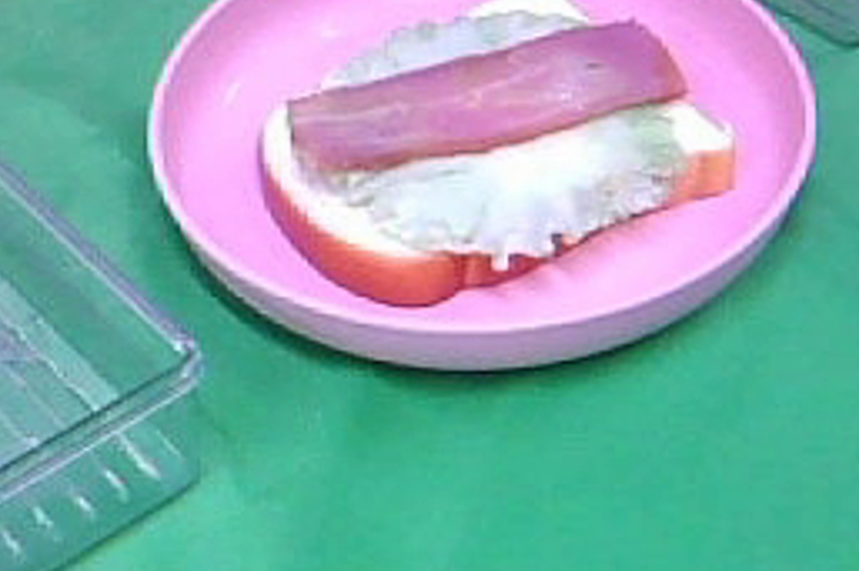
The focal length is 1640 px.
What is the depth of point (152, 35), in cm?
60.2
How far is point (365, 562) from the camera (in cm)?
44.5
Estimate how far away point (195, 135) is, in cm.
53.8
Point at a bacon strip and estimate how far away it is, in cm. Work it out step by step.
Location: (509, 95)
Opposite edges: (294, 148), (670, 54)
Size in the image = √((670 − 294)² + (148 − 54)²) = 388 px
Real size ≈ 12.8 cm
Distance from the camera = focal length × real size ÷ size in the image = 1640 × 12.8 ÷ 388 = 54.1 cm
